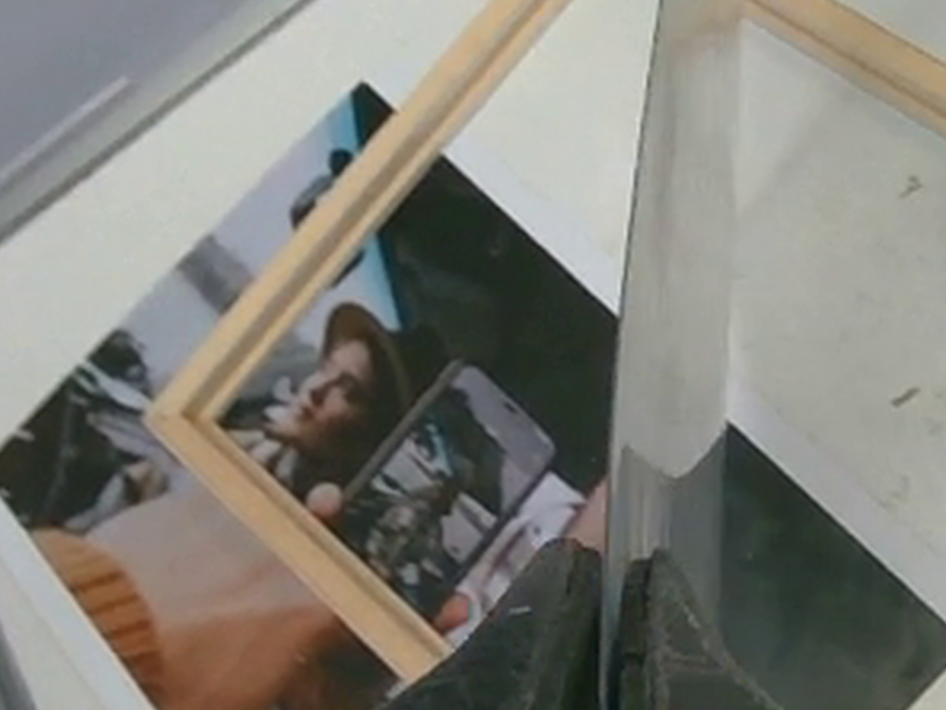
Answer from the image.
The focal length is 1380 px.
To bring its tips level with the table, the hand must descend 395 millimetres.
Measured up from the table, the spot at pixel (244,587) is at 0 millimetres.
